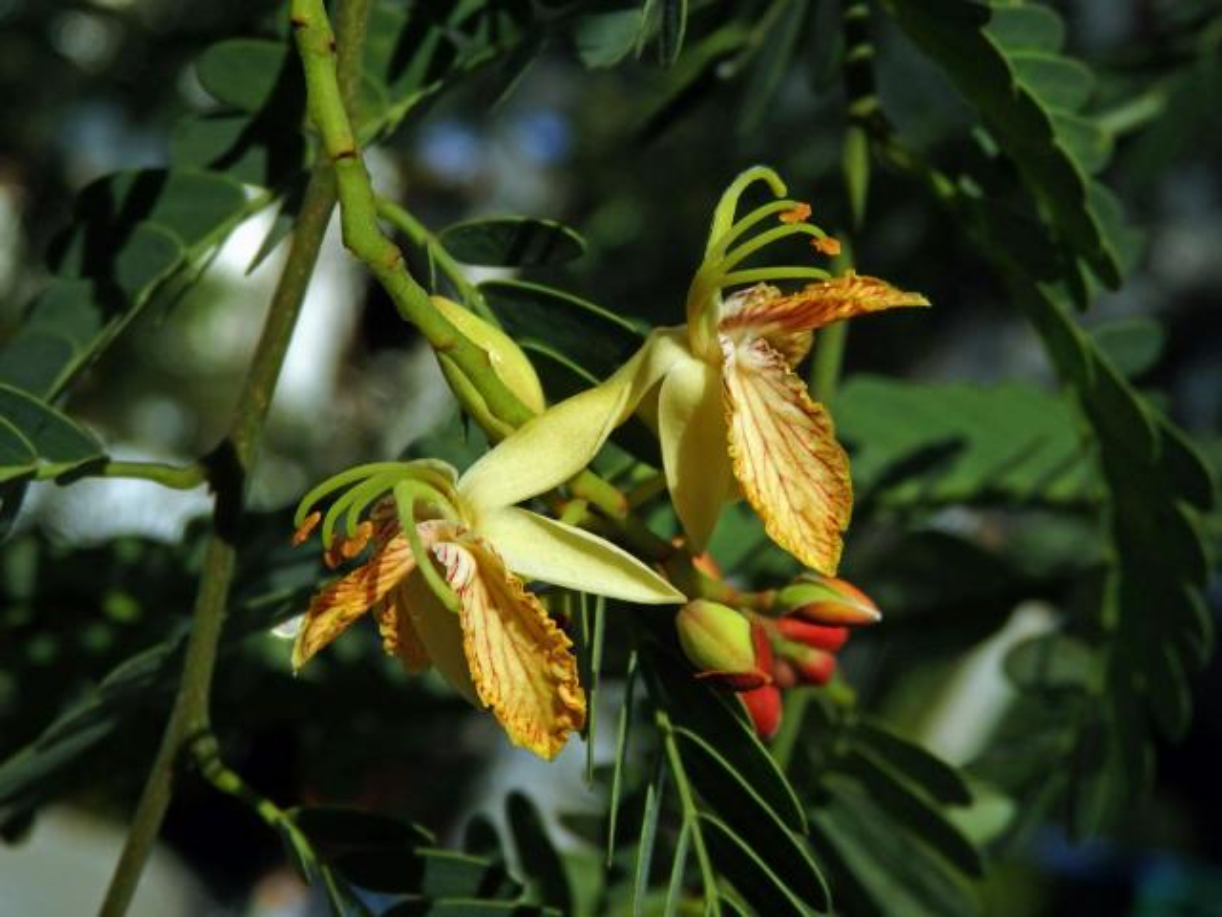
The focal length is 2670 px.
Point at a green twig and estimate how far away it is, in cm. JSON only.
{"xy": [153, 472], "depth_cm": 20.1}
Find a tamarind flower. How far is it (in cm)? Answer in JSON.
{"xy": [730, 392], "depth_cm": 17.9}
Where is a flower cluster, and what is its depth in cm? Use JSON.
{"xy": [705, 467], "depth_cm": 18.3}
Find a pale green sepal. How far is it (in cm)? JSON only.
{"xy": [568, 432], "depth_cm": 18.0}
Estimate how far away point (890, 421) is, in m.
0.285
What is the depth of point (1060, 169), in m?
0.212
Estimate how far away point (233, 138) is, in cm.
22.8
